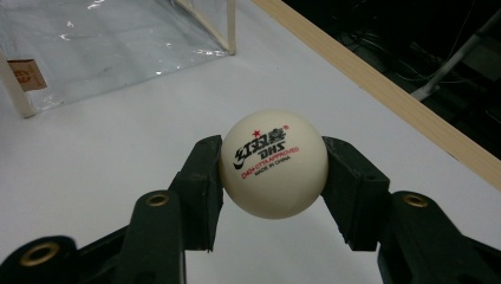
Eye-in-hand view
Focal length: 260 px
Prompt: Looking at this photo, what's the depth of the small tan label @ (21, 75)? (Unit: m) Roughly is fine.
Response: around 0.22 m

